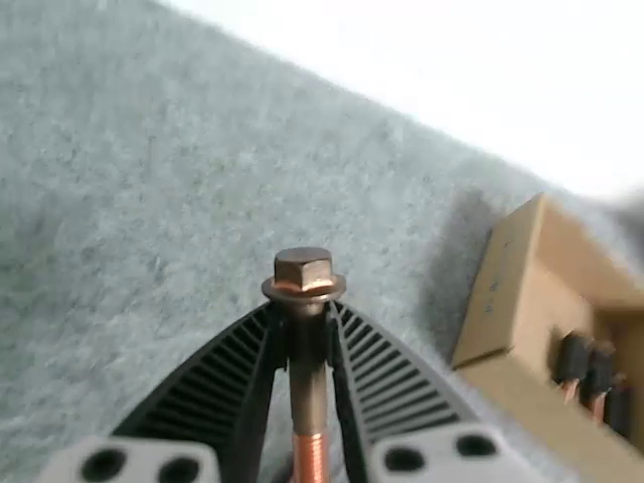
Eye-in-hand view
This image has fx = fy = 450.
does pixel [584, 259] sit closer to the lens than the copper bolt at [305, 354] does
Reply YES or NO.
NO.

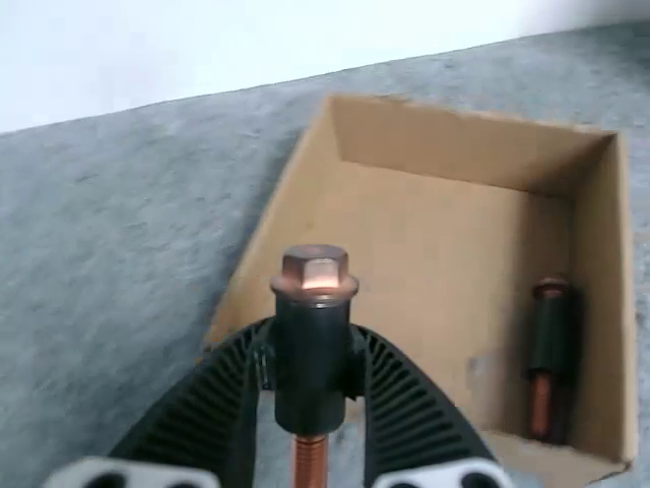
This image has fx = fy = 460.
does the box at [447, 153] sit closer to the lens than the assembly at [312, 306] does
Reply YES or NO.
NO.

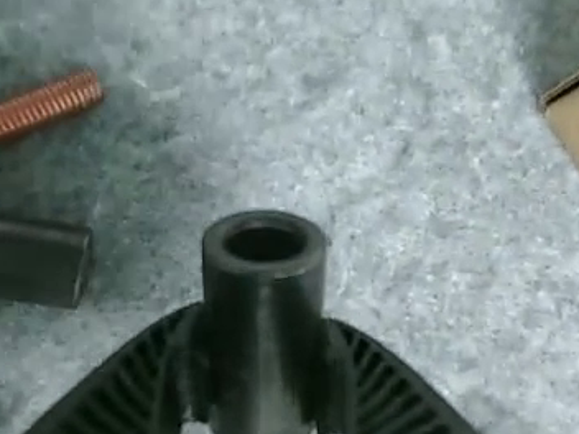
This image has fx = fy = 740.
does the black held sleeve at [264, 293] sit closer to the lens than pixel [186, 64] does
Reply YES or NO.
YES.

